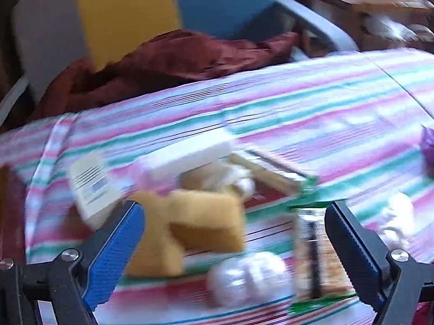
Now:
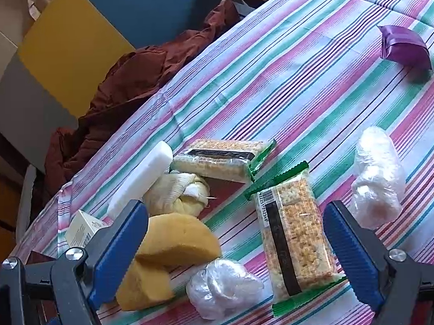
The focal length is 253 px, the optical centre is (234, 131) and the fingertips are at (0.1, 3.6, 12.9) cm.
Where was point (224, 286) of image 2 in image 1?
[260, 277]
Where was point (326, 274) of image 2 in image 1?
[344, 287]
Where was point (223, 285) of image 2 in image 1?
[259, 275]
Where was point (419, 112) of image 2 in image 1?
[427, 198]
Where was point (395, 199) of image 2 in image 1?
[408, 246]
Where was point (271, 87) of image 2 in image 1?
[324, 130]
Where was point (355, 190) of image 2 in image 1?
[383, 231]
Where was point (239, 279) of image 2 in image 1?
[273, 273]
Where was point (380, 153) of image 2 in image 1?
[405, 212]
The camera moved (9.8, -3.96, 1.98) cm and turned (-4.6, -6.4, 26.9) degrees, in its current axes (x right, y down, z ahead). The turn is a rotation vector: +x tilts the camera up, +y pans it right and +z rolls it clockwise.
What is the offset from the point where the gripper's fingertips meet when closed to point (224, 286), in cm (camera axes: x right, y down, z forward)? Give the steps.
Same point in image 1: (260, 277)
Lens distortion: too large to triangulate
Estimated depth ≈ 16.2 cm
Right of the camera ≈ -0.7 cm
Down from the camera ≈ 11.6 cm
From the fingertips = (right, down, depth) - fingertips = (-0.7, 11.6, 16.2) - (0.1, 3.6, 12.9) = (-0.8, 8.0, 3.3) cm
Between the fingers? no
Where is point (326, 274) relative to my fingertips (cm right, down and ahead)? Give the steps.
Same point in image 1: (344, 287)
Lens distortion: too large to triangulate
Estimated depth ≈ 14.5 cm
Right of the camera ≈ 6.4 cm
Down from the camera ≈ 9.9 cm
From the fingertips = (right, down, depth) - fingertips = (6.4, 9.9, 14.5) - (0.1, 3.6, 12.9) = (6.3, 6.3, 1.6) cm
Between the fingers? no
